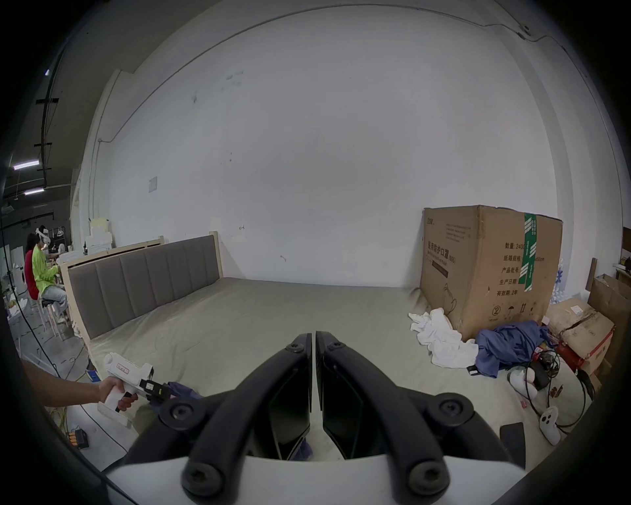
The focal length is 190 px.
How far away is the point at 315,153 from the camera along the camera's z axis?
43.00 inches

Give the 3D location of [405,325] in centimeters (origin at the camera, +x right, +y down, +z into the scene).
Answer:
(37.4, 30.4, 68.9)

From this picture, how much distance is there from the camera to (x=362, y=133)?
0.994 m

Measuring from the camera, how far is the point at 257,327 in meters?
0.730

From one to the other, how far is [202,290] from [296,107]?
1449 mm

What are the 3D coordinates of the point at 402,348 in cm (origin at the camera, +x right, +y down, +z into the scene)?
(30.3, 33.4, 55.7)

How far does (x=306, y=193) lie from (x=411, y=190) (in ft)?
2.171

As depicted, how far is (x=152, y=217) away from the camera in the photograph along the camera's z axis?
1643 millimetres

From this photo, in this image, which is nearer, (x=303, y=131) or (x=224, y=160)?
(x=303, y=131)

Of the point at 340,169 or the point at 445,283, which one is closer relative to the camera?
the point at 445,283

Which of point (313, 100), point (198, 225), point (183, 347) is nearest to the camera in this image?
point (183, 347)

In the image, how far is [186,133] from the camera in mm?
1322

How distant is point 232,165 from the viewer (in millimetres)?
1256

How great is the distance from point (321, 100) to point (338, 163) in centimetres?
49.9

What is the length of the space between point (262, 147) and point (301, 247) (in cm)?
77.5

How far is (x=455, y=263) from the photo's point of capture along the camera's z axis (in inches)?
23.41

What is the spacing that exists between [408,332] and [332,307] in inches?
15.23

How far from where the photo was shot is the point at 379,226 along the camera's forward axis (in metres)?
1.088

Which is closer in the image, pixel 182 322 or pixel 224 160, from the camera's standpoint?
pixel 182 322

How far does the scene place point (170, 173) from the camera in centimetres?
145.6

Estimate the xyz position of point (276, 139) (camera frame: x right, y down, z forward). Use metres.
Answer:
(-0.272, -0.795, 1.134)

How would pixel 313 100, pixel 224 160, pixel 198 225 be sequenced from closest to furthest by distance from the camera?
pixel 313 100 → pixel 224 160 → pixel 198 225

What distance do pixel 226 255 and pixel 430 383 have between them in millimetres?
1521
